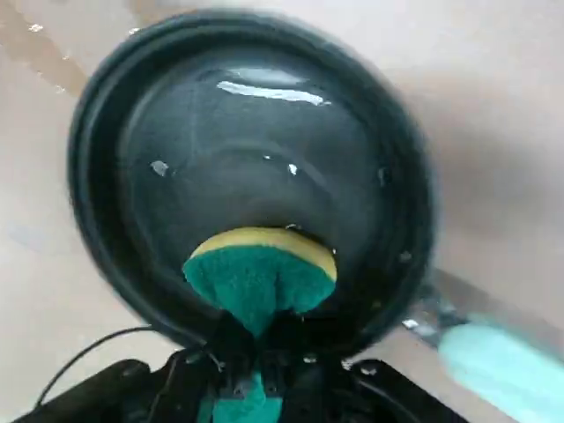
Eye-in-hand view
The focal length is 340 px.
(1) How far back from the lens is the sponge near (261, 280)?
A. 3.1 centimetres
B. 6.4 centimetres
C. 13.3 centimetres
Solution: C
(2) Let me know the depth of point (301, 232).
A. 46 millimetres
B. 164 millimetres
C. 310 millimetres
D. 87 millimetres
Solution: B
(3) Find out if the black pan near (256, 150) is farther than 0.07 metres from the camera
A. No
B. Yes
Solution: B
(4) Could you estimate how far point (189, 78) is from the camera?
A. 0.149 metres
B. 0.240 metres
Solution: A
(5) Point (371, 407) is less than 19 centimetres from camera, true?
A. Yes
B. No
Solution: A
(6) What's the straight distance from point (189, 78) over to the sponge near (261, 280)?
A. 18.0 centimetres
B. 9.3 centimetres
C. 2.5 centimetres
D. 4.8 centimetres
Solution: B
